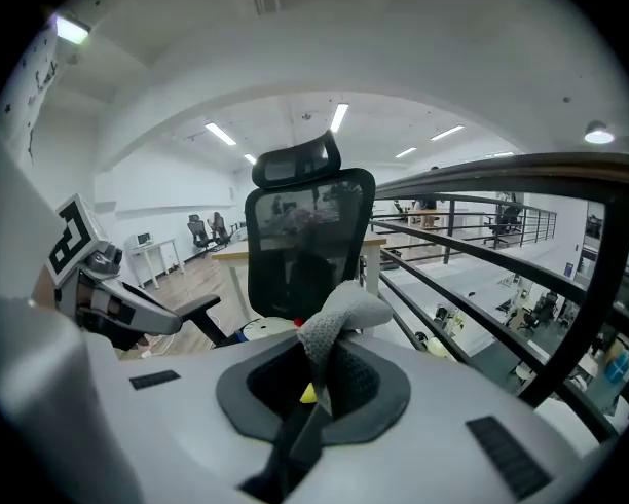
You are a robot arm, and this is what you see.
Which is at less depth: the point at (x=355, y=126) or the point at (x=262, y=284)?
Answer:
Looks like the point at (x=262, y=284).
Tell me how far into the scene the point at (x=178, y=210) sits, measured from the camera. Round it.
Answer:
I'd say 3.1 meters.
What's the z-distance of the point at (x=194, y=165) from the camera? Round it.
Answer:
3.4 meters.
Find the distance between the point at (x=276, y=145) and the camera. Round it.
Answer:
About 4.2 meters from the camera.
